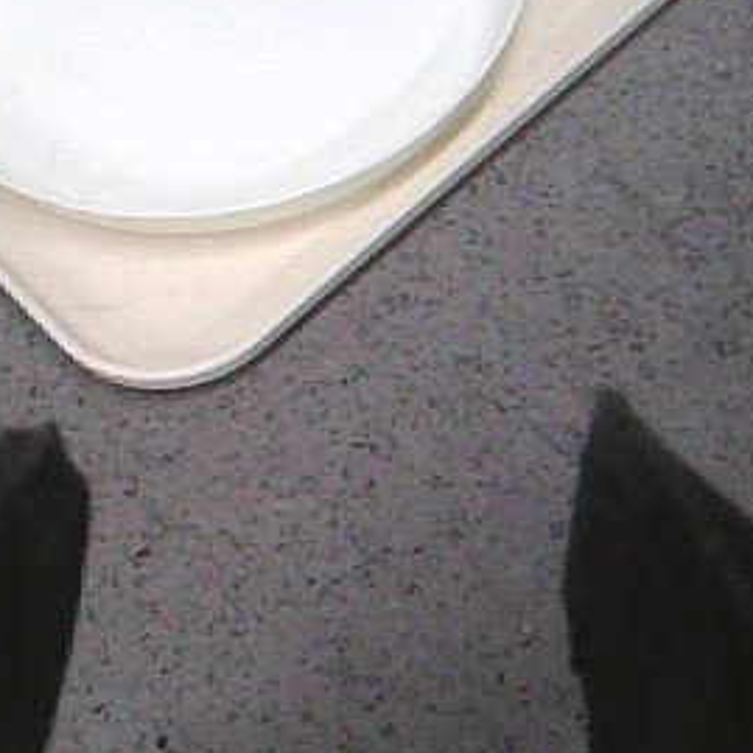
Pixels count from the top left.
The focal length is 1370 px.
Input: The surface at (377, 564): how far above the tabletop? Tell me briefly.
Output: It's 0.0 centimetres up.
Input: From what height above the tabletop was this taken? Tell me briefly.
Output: The camera is at 29.2 centimetres.
